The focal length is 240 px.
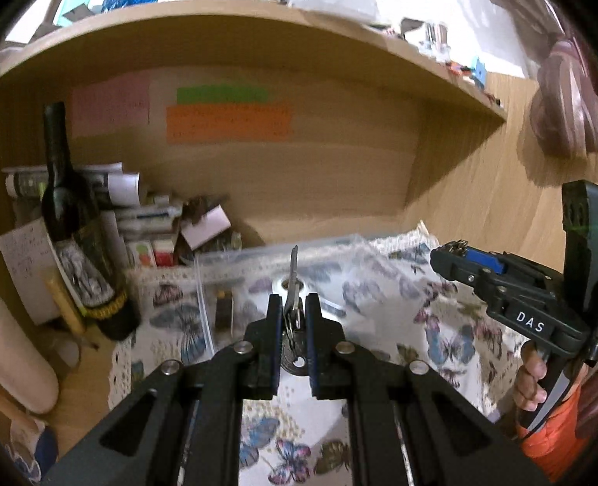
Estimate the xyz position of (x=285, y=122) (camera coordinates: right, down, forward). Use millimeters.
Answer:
(-22, -202, 364)

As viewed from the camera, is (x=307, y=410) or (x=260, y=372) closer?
(x=260, y=372)

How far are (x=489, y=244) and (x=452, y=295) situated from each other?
12.5 cm

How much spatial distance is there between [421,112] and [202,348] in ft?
2.009

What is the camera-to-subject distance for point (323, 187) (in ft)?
1.511

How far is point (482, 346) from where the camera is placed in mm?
263

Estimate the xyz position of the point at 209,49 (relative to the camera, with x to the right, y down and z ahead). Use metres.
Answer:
(-0.099, -0.217, 0.186)

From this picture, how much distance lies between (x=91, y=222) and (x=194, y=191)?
210 mm

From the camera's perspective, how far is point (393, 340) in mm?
290

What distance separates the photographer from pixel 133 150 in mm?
288

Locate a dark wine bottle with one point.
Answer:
(73,239)

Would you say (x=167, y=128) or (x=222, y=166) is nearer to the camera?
(x=167, y=128)

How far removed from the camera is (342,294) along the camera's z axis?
0.365 metres

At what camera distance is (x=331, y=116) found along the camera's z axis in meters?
0.384

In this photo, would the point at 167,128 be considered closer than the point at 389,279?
Yes

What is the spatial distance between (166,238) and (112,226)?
7.9cm

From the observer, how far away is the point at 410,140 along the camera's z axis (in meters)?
0.469

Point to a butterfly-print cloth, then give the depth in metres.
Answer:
[442, 332], 0.302 metres

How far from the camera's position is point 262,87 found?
1.038ft
